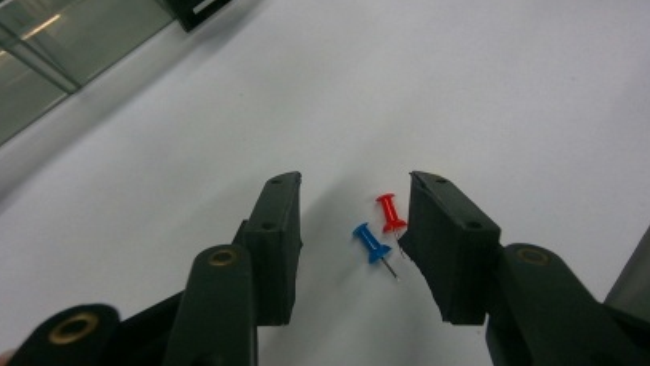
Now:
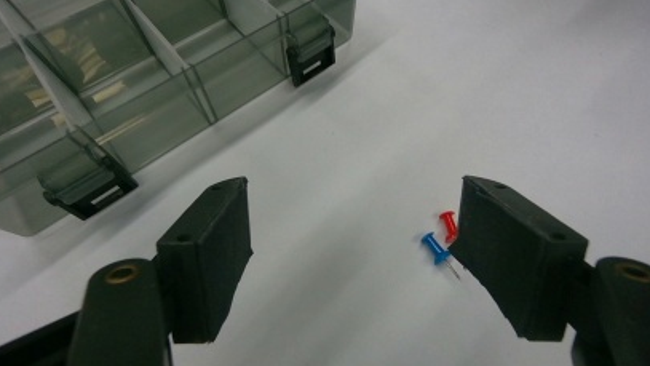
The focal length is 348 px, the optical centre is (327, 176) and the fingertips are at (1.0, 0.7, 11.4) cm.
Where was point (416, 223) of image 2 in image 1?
[349, 209]
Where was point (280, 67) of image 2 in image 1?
[163, 5]
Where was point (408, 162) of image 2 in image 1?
[338, 129]
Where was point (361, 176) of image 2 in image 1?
[279, 151]
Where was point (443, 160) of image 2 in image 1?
[381, 124]
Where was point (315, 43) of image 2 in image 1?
out of view
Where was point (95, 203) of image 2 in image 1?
out of view
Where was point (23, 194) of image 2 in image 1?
out of view
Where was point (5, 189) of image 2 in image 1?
out of view
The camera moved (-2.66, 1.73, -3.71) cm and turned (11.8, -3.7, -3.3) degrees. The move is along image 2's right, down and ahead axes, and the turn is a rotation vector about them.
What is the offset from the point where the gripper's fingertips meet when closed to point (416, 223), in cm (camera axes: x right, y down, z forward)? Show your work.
In image 1: (349, 209)
Lens distortion: small
Corrected for the turn = (349, 209) rotated by (-11.8, 3.7, 3.3) degrees = (369, 286)
Parallax in y = 286 - 223 = 63 px
Pixels from centre = 286 - 176 = 110 px
Depth = (focal length * move down - pixels from centre * move ahead) / parallax = (348 * 1.73 - 110 * (-3.71)) / 63 = (602.04 - (-408.1)) / 63 = 1010.14 / 63 = 16.0 cm
Right of the camera = (x - centre x) * depth / focal length = (416 - 327) * 16.0 / 348 = 4.1 cm
Down from the camera = (y - centre y) * depth / focal length = (223 - 176) * 16.0 / 348 = 2.2 cm
Offset = (right, down, depth) - fingertips = (4.1, 2.2, 16.0) - (1.0, 0.7, 11.4) = (3.1, 1.5, 4.6) cm
Would closing now pinch that exact spot? no
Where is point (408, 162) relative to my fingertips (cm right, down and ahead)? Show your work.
In image 1: (338, 129)
Lens distortion: small
Corrected for the turn = (338, 129) rotated by (-11.8, 3.7, 3.3) degrees = (361, 202)
Parallax in x = 361 - 408 = -47 px
Pixels from centre = 361 - 327 = 34 px
Depth = (focal length * move right - pixels from centre * move ahead) / parallax = (348 * (-2.66) - 34 * (-3.71)) / (-47) = (-925.68 - (-126.14)) / (-47) = -799.54 / (-47) = 17.0 cm
Right of the camera = (x - centre x) * depth / focal length = (408 - 327) * 17.0 / 348 = 4.0 cm
Down from the camera = (y - centre y) * depth / focal length = (162 - 176) * 17.0 / 348 = -0.7 cm
Offset = (right, down, depth) - fingertips = (4.0, -0.7, 17.0) - (1.0, 0.7, 11.4) = (3.0, -1.4, 5.6) cm
Would closing now pinch that exact spot? no
